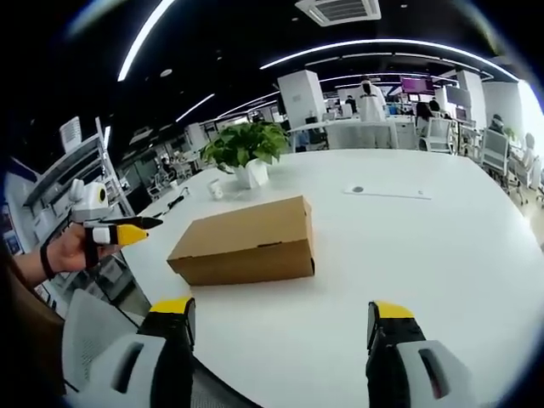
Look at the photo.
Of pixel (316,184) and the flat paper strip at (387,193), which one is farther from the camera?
pixel (316,184)

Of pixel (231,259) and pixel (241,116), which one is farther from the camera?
pixel (241,116)

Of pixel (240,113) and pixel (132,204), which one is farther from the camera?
pixel (240,113)

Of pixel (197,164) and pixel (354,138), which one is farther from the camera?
pixel (197,164)

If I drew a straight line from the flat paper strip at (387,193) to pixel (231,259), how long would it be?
0.48 m

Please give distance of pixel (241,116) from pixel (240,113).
0.14 m

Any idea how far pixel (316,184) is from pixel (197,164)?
4.99 m

